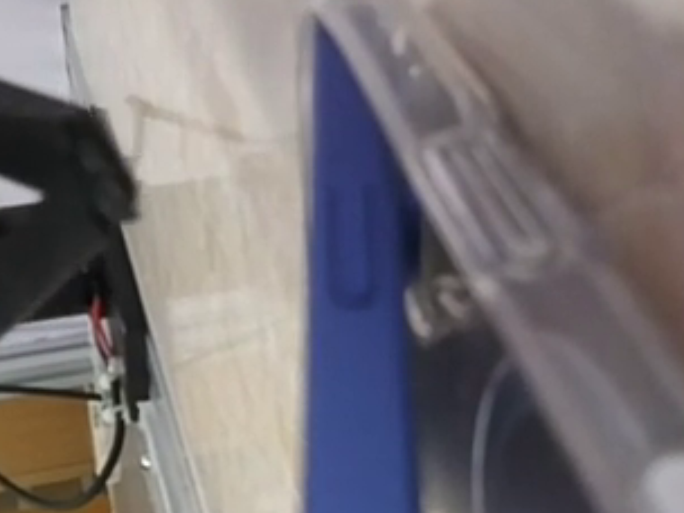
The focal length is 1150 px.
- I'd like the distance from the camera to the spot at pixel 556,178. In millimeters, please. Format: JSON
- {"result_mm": 108}
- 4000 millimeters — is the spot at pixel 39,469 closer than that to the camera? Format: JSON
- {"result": true}
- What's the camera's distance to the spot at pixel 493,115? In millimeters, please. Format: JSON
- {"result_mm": 110}
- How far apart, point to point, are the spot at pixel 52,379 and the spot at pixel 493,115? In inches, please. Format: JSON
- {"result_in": 31.9}
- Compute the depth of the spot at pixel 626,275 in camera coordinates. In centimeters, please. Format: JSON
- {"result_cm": 9.9}
